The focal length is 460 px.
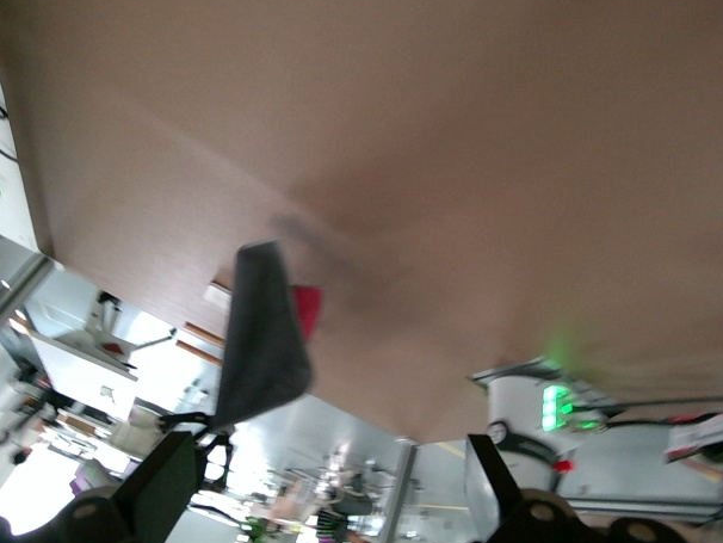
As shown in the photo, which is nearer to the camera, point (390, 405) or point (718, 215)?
point (718, 215)

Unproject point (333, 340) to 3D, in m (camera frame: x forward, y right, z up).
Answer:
(1.003, -0.061, -0.150)

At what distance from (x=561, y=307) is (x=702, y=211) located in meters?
0.234

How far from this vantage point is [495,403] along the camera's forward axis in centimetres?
88.0

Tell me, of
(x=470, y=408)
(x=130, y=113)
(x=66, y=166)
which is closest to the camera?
(x=130, y=113)

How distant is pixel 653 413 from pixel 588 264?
1.394 feet

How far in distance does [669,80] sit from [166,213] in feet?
2.374

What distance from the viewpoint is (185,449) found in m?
0.144

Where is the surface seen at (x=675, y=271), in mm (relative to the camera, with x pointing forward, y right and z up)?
(537, 371, 0)

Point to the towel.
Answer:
(263, 345)

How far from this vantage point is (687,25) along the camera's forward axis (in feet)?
1.131

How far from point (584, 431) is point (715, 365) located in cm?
26.4

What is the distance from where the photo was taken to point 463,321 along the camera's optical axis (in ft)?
2.534

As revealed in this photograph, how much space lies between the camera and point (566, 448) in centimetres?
82.7

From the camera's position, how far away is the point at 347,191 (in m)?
0.601

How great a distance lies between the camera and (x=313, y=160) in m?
0.576

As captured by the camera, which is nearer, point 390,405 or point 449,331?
point 449,331

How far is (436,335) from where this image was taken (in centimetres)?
83.9
